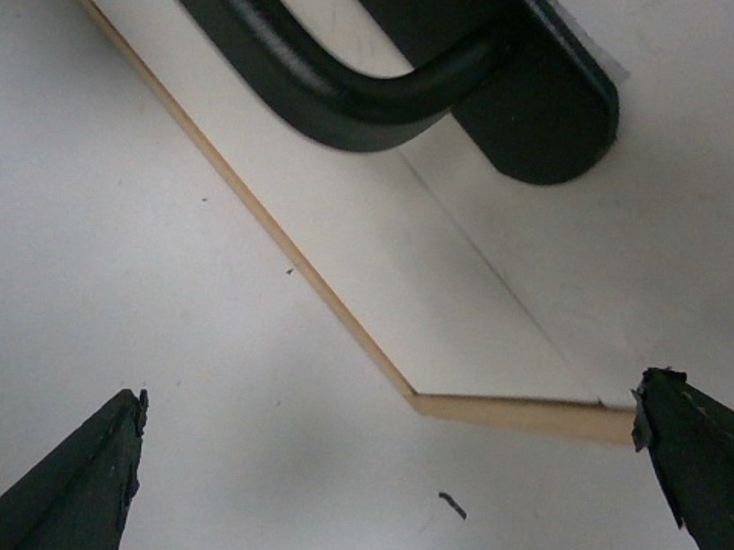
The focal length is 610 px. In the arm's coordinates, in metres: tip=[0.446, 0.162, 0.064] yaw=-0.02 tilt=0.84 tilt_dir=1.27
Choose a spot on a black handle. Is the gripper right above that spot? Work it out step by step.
Black handle: pixel (347, 108)
Going straight down, the gripper lands at: (223, 411)
Gap right in the image: about -0.013 m (as if seen from straight overhead; perspective puts the point's pixel right of the landing spot)
Gap up in the image: about 0.035 m
Image right, in the arm's axes = (cos(yaw), sin(yaw)) = (cos(-0.02), sin(-0.02)) = (1.000, -0.020)
Image up, in the arm's axes = (-sin(yaw), cos(yaw)) = (0.020, 1.000)
Move = gap right * image right + gap up * image up = -0.013 * (1.000, -0.020) + 0.035 * (0.020, 1.000) = (-0.012, 0.035) m
New position = tip + move = (0.446, 0.162) + (-0.012, 0.035) = (0.434, 0.197) m
Distance to move = sqrt((-0.012)^2 + 0.035^2) = 0.037 m
Lined up (within 0.02 m)? 0.037 >= 0.02, so no
